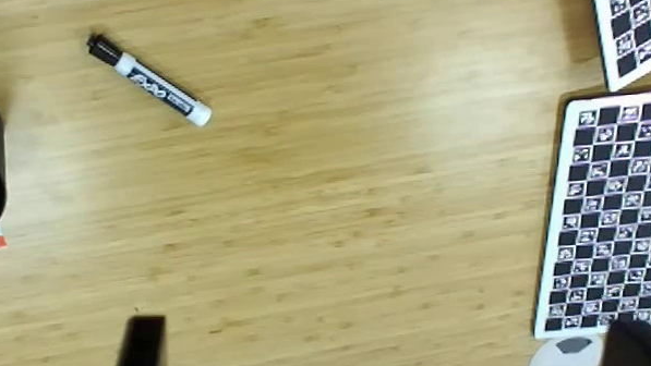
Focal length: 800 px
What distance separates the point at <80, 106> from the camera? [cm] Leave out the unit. 68
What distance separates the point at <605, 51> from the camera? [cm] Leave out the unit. 73
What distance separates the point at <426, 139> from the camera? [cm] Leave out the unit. 79
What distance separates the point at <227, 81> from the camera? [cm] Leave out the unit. 71
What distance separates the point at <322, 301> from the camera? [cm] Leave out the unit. 85
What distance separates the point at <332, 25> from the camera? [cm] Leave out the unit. 71
